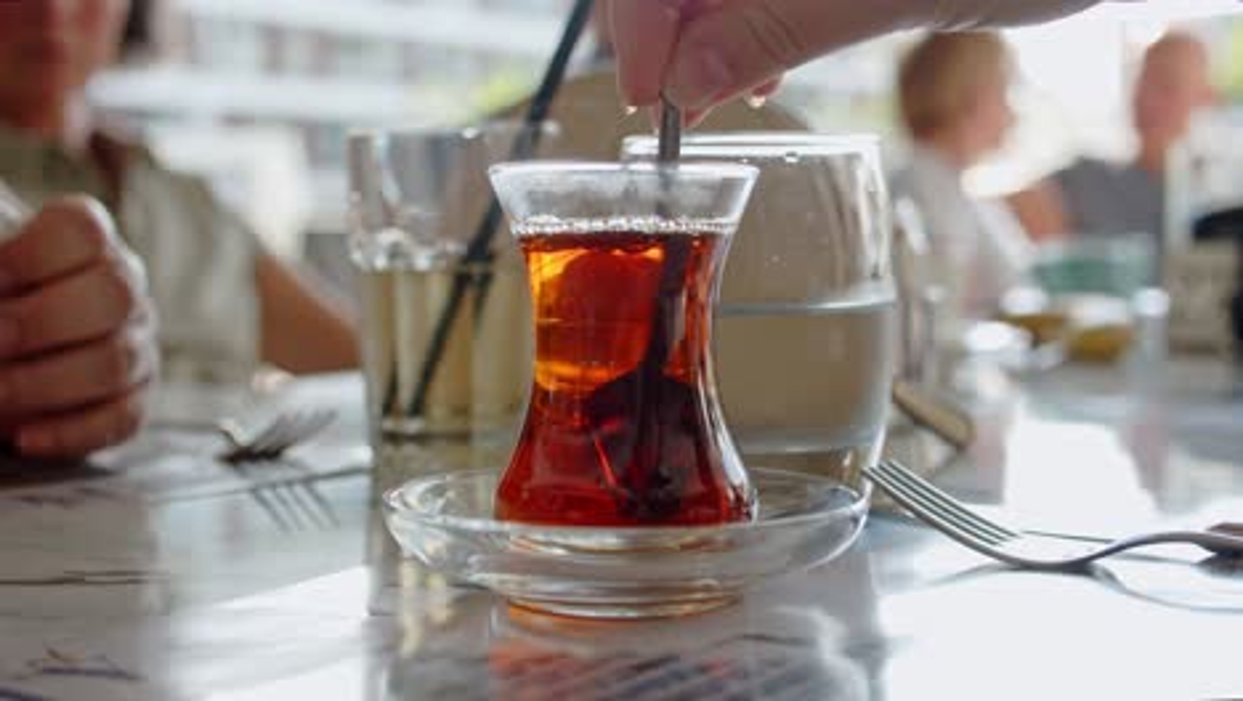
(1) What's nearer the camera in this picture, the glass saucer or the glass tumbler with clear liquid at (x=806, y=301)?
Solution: glass saucer
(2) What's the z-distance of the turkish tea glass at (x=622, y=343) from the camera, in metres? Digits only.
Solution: 0.582
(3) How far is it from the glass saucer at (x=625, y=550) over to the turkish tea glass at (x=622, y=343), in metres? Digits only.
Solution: 0.068
